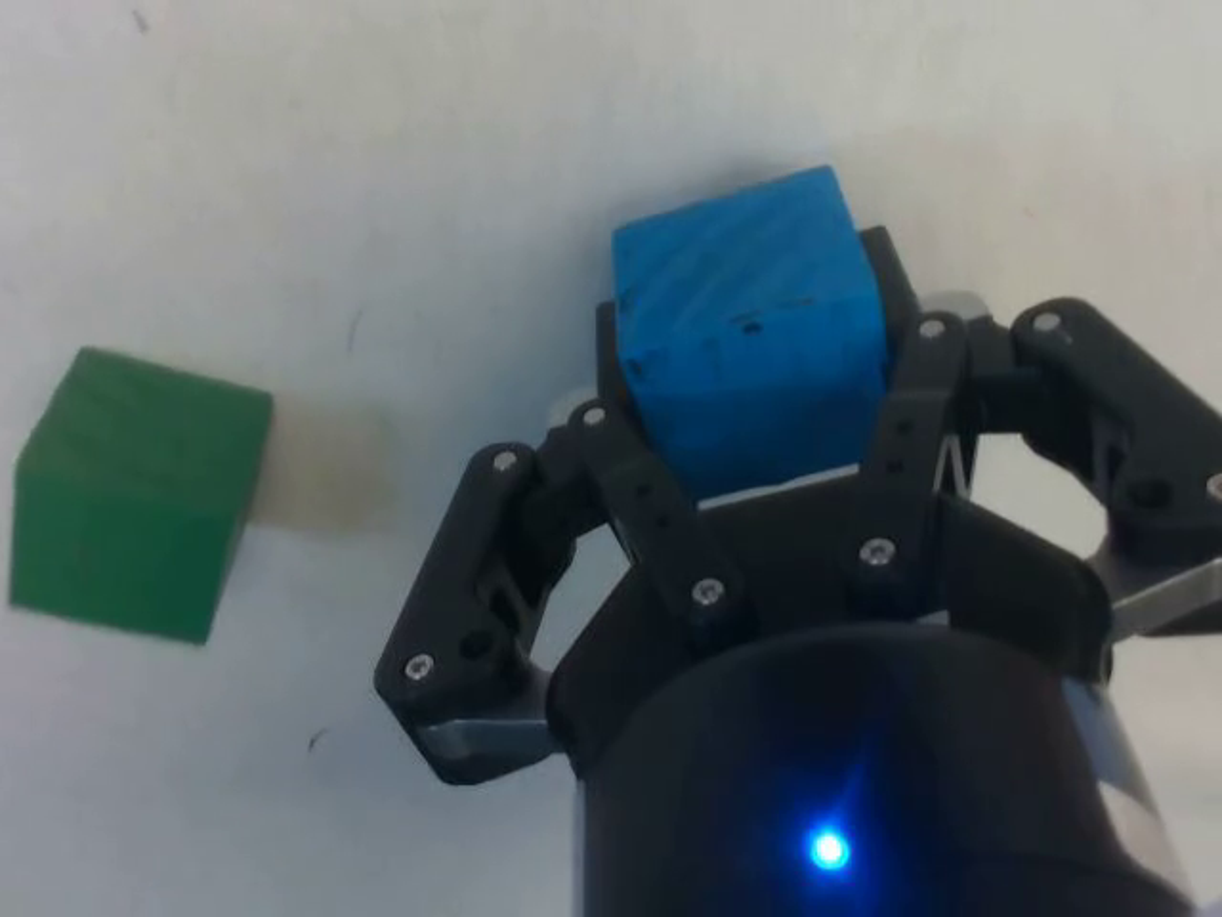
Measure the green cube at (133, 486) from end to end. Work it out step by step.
Physical size ≈ 6.8 cm
Edges: (98, 624), (164, 366)
Apparent size = √((164 - 98)² + (624 - 366)²) = 266 px
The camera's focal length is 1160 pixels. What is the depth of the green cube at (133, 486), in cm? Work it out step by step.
Distance from the camera = focal length × physical size / apparent size = 1160 × 6.8 / 266 = 29.7 cm
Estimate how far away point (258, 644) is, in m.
0.378
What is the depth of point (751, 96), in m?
0.265
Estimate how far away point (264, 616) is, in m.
0.370
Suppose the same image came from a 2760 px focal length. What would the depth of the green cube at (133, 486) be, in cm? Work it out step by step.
Distance from the camera = focal length × physical size / apparent size = 2760 × 6.8 / 266 = 70.6 cm
